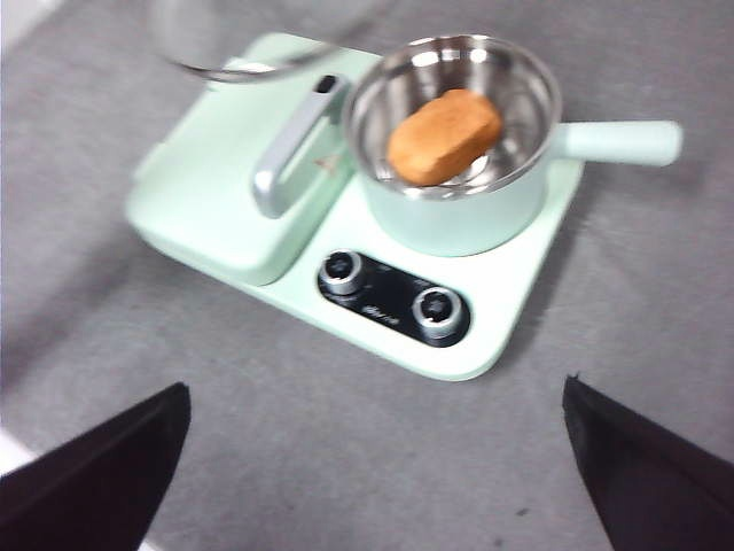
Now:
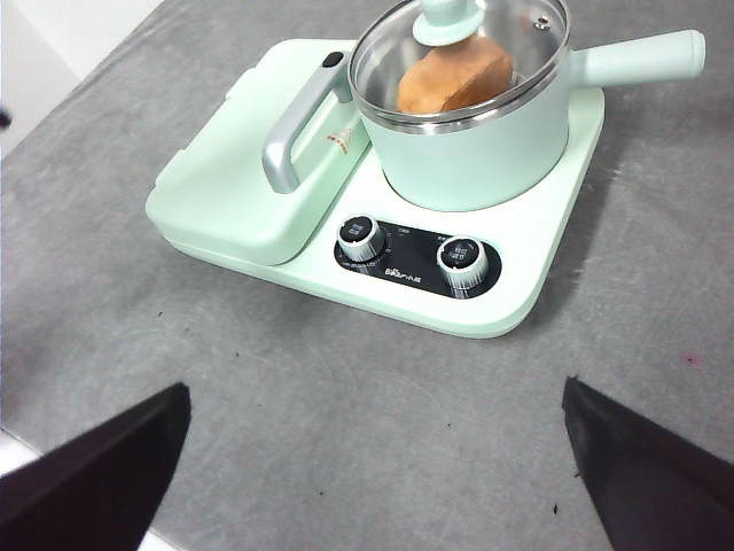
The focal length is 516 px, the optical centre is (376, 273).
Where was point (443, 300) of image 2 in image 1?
[416, 346]
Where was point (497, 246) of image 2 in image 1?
[470, 300]
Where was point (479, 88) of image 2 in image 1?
[468, 149]
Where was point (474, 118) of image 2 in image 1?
[463, 193]
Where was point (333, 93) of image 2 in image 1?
[323, 118]
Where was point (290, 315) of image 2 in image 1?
[267, 326]
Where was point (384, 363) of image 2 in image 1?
[355, 387]
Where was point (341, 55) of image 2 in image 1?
[334, 80]
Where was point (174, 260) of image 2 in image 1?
[149, 250]
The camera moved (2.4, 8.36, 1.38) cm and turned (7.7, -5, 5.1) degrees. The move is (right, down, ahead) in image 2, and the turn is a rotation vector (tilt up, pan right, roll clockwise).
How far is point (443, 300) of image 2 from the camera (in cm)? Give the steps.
Match in image 1: (416, 346)
Lens distortion: small
Corrected for the turn = (416, 346) rotated by (-7.7, 5, -5.1) degrees = (473, 414)
Parallax in y = 414 - 300 = 114 px
Pixels from centre = 414 - 273 = 141 px
Depth = (focal length * move down - pixels from centre * move ahead) / parallax = (516 * 8.36 - 141 * 1.38) / 114 = (4313.76 - 194.58) / 114 = 4119.18 / 114 = 36.1 cm
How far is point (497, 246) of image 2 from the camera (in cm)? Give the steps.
Match in image 1: (470, 300)
Lens distortion: small
Corrected for the turn = (470, 300) rotated by (-7.7, 5, -5.1) degrees = (525, 361)
Parallax in y = 361 - 246 = 115 px
Pixels from centre = 361 - 273 = 88 px
Depth = (focal length * move down - pixels from centre * move ahead) / parallax = (516 * 8.36 - 88 * 1.38) / 115 = (4313.76 - 121.44) / 115 = 4192.32 / 115 = 36.5 cm
